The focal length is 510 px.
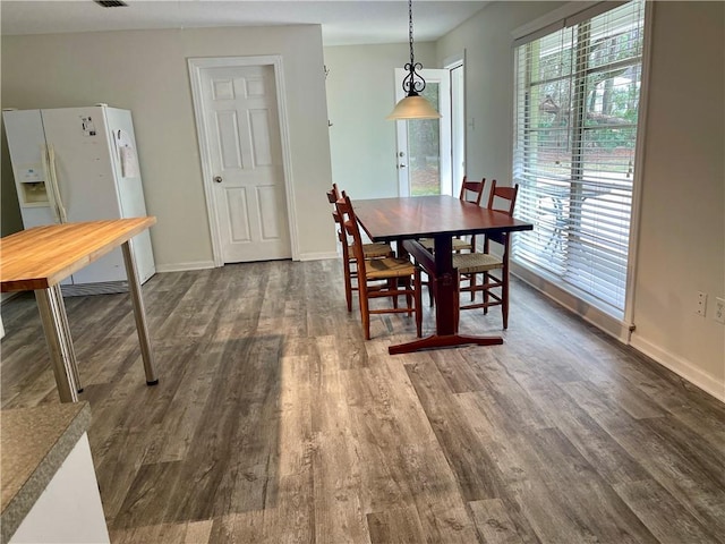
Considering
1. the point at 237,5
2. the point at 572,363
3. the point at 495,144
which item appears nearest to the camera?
the point at 572,363

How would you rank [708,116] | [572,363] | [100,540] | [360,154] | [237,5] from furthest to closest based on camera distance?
[360,154], [237,5], [572,363], [708,116], [100,540]

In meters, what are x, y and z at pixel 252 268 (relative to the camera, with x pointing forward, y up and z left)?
(5.23, 0.04, 1.12)

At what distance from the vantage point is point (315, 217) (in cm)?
535

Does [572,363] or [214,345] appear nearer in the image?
[572,363]

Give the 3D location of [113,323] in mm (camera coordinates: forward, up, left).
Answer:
(3787, -379, 1829)

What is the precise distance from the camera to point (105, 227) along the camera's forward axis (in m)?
2.48

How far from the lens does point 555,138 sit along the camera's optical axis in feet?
12.1

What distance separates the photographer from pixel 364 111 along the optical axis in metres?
6.45

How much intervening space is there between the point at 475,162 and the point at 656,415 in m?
3.50

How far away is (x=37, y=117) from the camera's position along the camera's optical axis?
419cm

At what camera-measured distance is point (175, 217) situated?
5195 mm

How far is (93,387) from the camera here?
9.11 ft

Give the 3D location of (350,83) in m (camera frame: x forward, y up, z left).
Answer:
(6.36, 2.33, 0.15)

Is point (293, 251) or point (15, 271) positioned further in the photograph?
point (293, 251)

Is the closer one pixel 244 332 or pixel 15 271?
pixel 15 271

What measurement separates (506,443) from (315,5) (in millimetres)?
3622

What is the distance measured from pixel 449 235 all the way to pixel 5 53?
4502 millimetres

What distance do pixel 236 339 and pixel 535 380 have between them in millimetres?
1857

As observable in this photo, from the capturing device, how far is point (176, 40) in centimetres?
479

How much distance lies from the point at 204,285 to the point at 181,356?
166 cm

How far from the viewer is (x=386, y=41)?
20.1 ft

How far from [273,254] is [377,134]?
220cm
